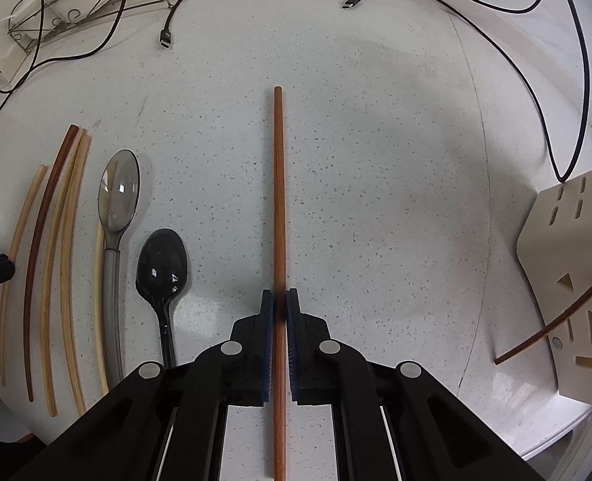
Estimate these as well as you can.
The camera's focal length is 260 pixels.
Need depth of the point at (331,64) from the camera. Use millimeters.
154 millimeters
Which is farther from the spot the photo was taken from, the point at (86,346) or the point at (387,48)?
the point at (387,48)
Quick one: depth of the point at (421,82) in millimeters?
157 millimeters
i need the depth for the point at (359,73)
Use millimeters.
154 millimeters
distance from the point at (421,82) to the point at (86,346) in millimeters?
304 millimeters
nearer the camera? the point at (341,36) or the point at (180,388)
the point at (180,388)
